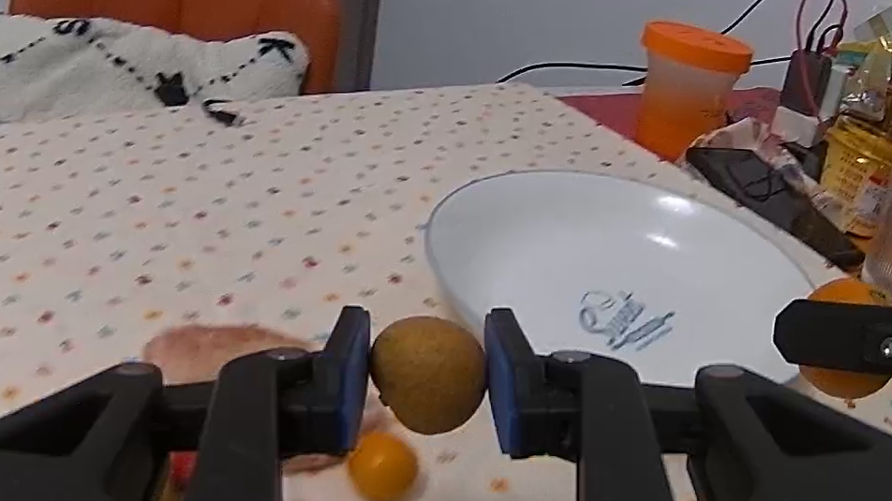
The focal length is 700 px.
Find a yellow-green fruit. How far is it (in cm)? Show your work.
Location: (425, 360)
Endpoints: (427, 316), (427, 434)
Apparent span = 434 - 316 = 118 px
True span: about 2.6 cm
Distance = focal length * true span / apparent span = 700 * 2.6 / 118 = 15.4 cm
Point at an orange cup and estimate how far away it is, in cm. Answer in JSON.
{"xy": [696, 68], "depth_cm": 56.1}
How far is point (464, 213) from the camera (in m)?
0.37
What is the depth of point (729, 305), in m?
0.36
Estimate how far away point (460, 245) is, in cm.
35.4
